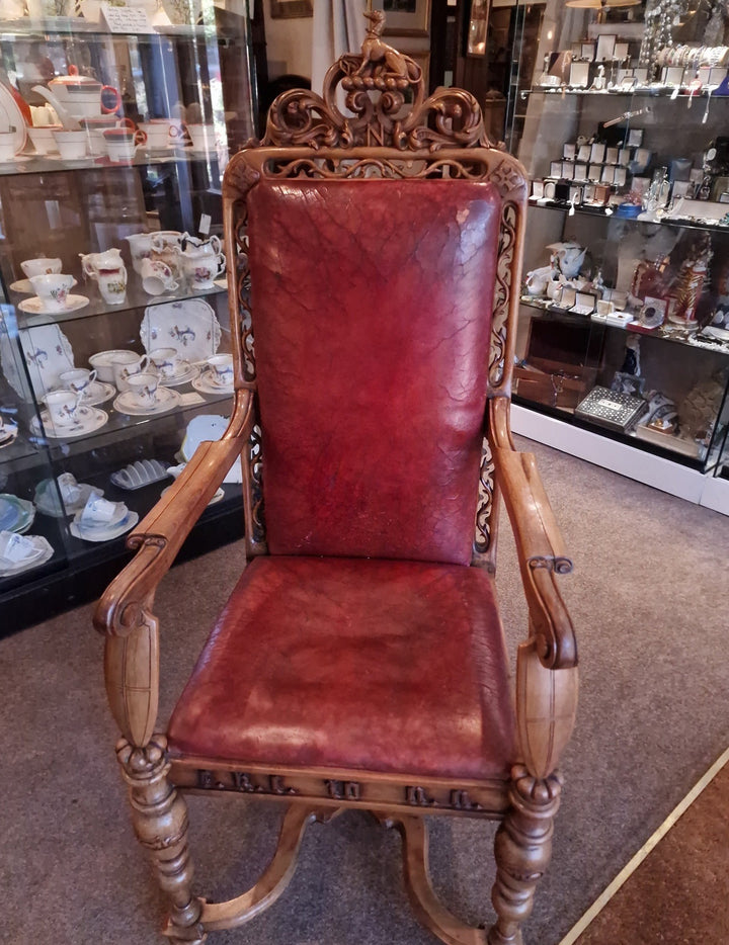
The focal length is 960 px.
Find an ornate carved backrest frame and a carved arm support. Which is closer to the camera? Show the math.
Ornate carved backrest frame: at (385, 157), depth ≈ 159.5 cm
Carved arm support: at (544, 606), depth ≈ 125.9 cm
Depths: 125.9 < 159.5
Answer: carved arm support
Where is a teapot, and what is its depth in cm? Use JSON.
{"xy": [78, 96], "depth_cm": 215.9}
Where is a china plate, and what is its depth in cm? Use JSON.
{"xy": [181, 328], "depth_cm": 253.5}
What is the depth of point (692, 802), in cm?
178.4
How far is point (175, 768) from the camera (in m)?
1.38
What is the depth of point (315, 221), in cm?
156.2
